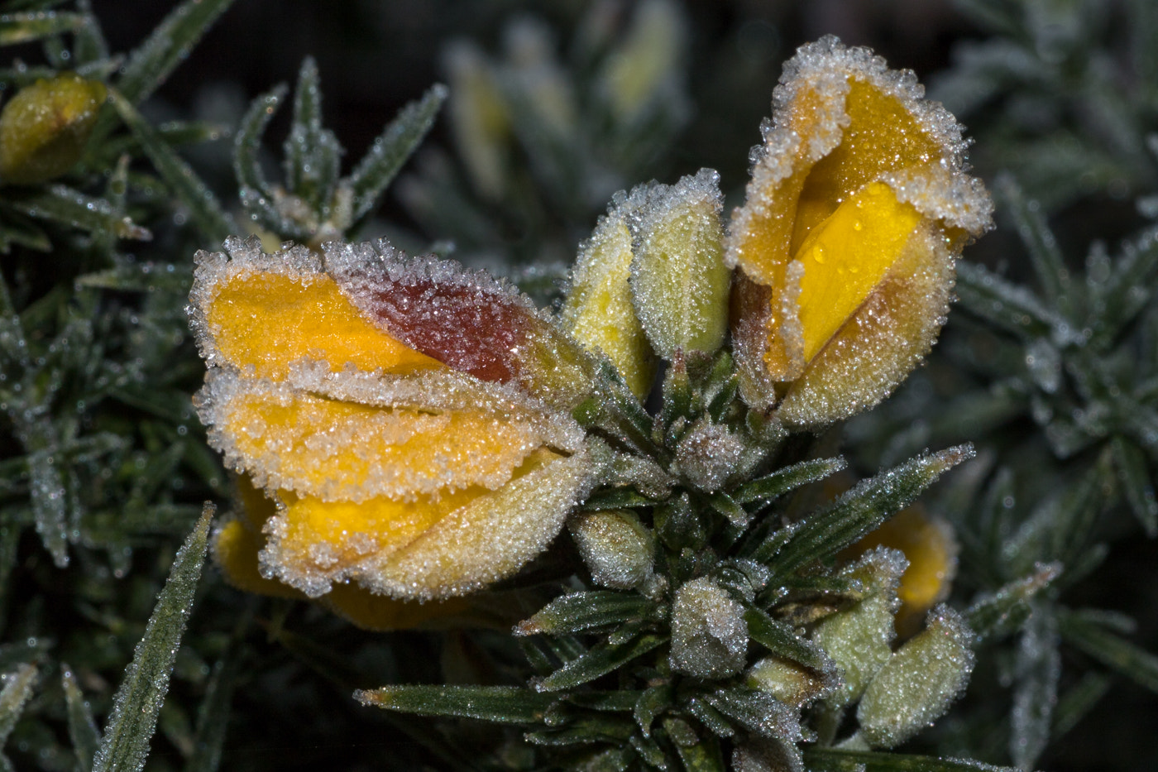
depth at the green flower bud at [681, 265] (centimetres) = 6.8
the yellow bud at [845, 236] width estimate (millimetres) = 9
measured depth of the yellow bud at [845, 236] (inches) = 2.6
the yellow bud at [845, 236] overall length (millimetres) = 15
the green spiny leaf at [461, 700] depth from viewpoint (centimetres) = 6.7
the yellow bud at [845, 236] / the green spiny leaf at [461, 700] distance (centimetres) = 2.4
